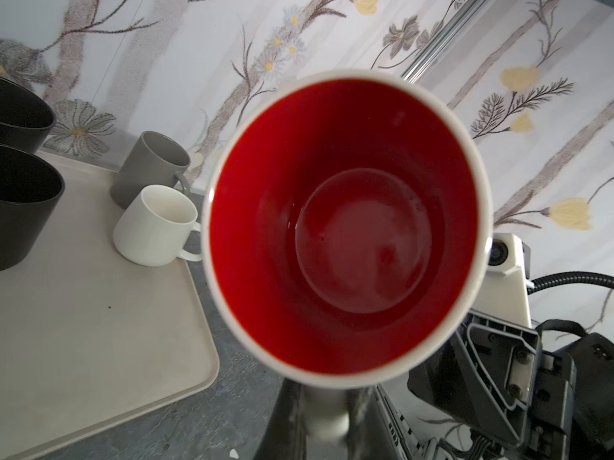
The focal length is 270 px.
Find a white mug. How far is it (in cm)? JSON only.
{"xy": [157, 224], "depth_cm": 37.0}
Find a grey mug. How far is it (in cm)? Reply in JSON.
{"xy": [157, 162], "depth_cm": 42.0}
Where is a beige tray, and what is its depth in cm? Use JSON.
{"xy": [74, 342], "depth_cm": 28.5}
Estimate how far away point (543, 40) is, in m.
0.674
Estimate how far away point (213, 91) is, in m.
0.554
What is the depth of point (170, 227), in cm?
37.9
